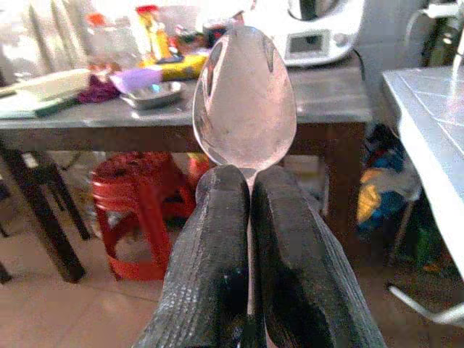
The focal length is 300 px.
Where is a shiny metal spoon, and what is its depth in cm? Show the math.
Pixel: (246, 95)
Endpoints: (204, 151), (283, 61)
Size in pixels = sqrt((283 - 204)^2 + (151 - 61)^2) = 120 px
Actual size: about 4.9 cm
Distance from the camera = focal length * actual size / size in pixels = 300 * 4.9 / 120 = 12.2 cm
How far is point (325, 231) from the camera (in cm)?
6.5
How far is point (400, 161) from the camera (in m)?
0.838
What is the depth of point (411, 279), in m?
0.967
